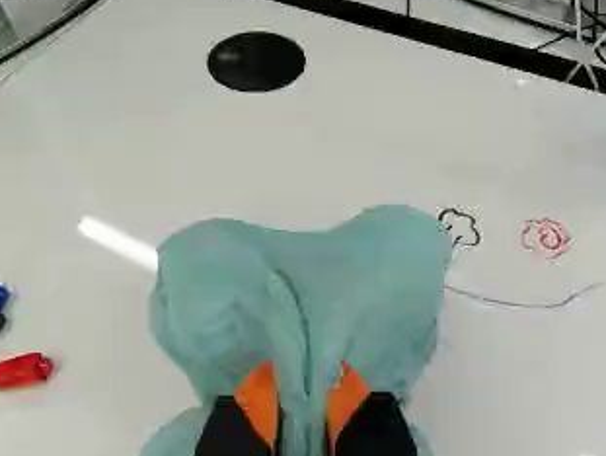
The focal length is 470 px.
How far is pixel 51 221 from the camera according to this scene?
33.8 centimetres

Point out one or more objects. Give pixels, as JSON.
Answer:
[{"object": "green towel", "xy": [301, 303]}, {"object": "black squiggle", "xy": [456, 228]}]

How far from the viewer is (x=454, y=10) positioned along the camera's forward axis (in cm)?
49.9

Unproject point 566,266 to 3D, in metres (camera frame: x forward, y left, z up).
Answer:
(0.319, -0.180, -0.027)

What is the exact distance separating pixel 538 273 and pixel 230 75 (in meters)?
0.307

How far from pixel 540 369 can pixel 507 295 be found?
5.3 cm

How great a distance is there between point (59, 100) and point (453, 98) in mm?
342

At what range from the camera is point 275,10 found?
19.99 inches

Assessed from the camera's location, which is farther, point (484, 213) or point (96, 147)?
point (96, 147)

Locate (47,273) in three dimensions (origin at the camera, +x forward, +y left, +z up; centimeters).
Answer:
(30.9, 17.2, -3.1)

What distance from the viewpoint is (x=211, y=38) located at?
47.9cm

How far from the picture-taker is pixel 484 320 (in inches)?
11.48

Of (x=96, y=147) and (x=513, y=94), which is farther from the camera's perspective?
(x=513, y=94)

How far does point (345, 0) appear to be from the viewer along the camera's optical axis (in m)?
0.512

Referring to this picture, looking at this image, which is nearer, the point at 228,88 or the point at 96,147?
the point at 96,147

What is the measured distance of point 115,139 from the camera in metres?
0.391

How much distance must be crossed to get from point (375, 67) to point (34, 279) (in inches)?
13.26

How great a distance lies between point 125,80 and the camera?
0.438m
